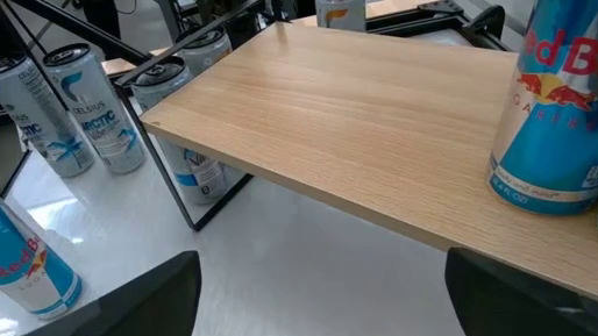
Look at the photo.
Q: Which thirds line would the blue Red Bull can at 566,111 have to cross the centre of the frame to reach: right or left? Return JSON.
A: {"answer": "left"}
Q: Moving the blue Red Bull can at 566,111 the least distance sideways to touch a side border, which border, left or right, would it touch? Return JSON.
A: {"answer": "right"}
